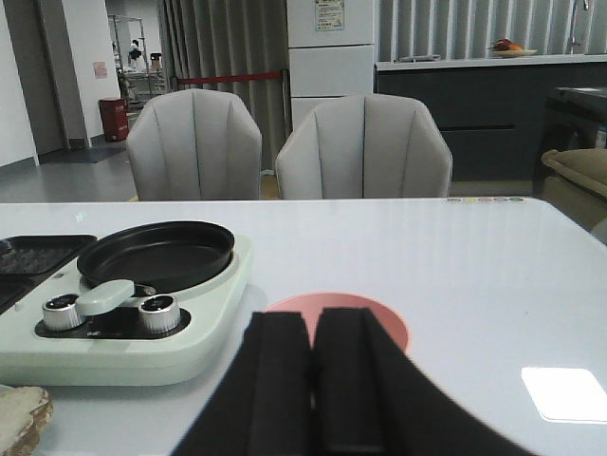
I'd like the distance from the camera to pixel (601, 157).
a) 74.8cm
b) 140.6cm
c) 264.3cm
b)
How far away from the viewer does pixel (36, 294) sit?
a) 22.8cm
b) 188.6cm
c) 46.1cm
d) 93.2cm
c)
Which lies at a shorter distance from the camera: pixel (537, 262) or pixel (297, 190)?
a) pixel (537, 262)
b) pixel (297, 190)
a)
